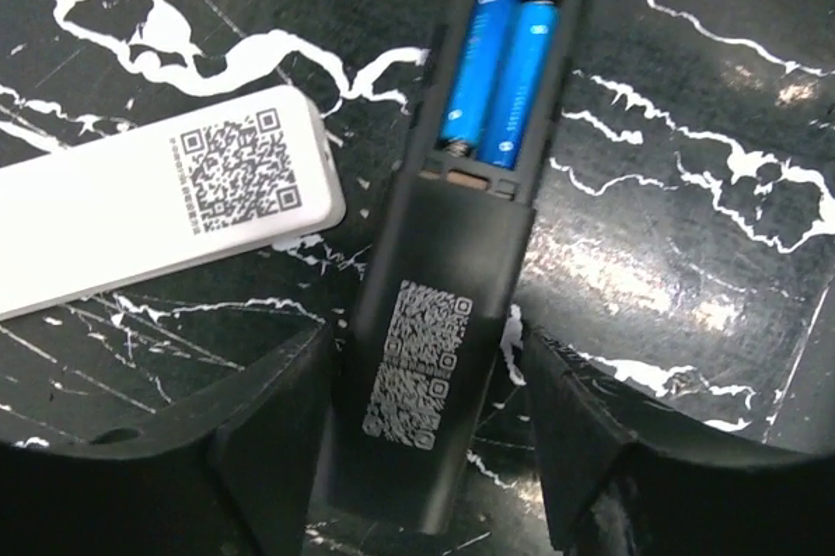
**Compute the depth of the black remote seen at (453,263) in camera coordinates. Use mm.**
Roughly 139 millimeters

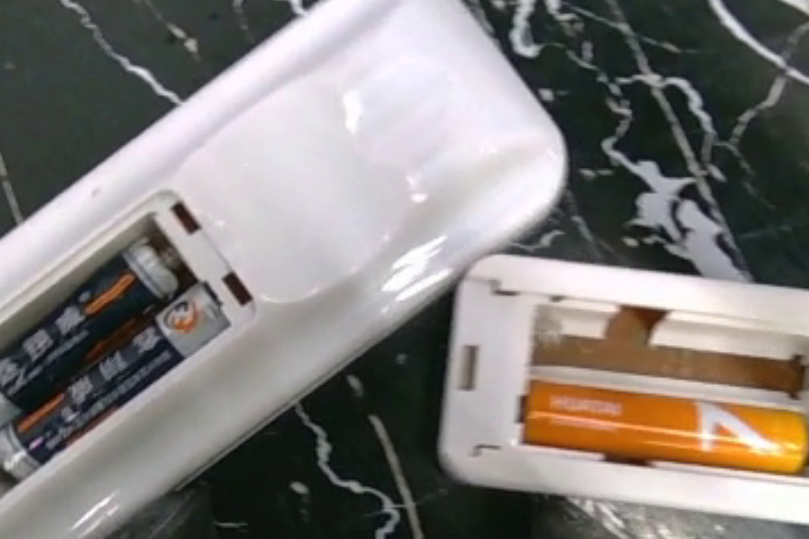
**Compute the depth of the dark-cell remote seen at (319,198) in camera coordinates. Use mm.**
Roughly 137 millimeters

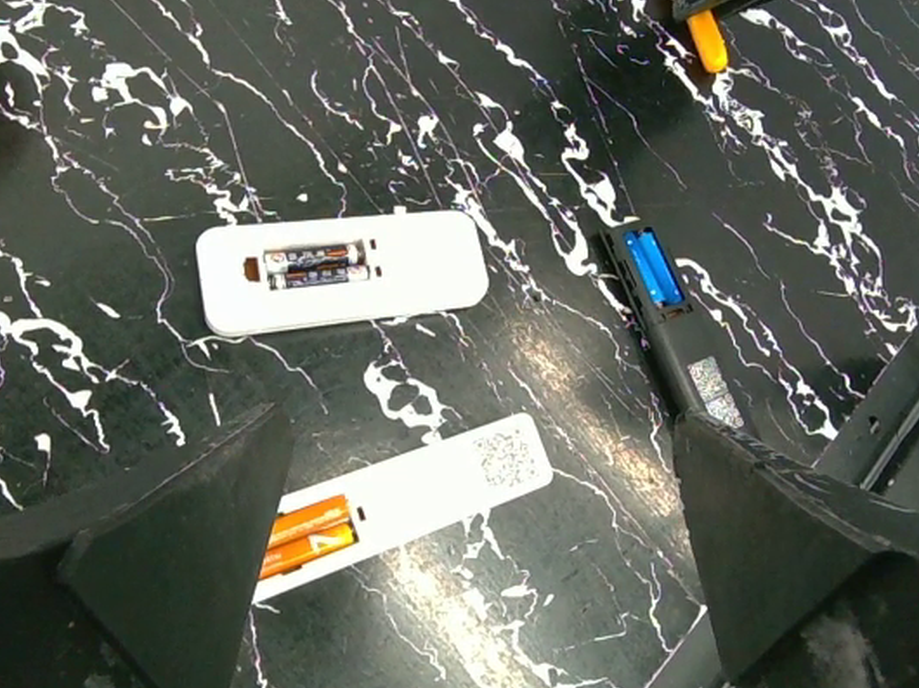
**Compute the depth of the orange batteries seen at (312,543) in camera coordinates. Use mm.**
Roughly 271 millimeters

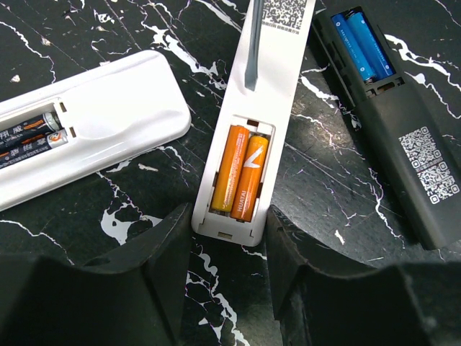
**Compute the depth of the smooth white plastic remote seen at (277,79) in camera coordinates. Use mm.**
Roughly 144 millimeters

